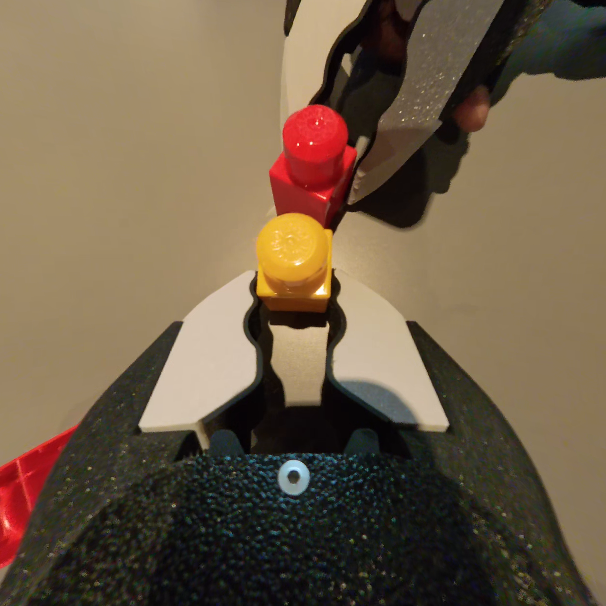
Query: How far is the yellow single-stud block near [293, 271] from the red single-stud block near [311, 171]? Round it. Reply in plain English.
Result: Straight line: 0.05 m.
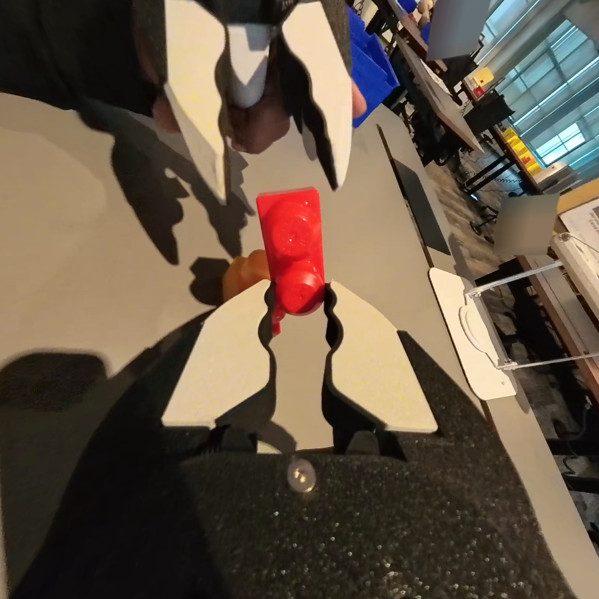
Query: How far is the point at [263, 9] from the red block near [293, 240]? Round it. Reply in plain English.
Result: Straight line: 0.13 m.
